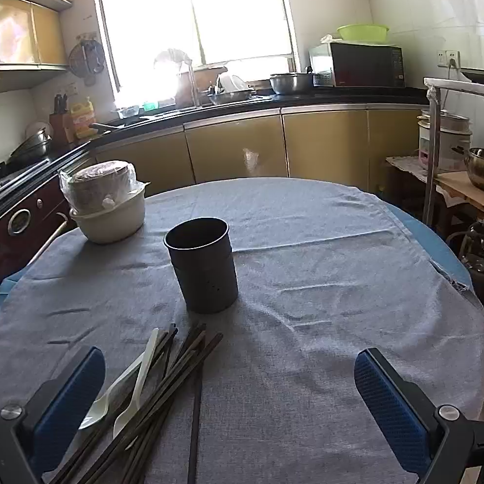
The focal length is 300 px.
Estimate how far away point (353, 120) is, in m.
1.192
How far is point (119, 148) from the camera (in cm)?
121.2
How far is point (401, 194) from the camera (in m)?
1.351
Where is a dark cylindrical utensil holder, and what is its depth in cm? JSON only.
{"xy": [201, 264], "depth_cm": 35.0}
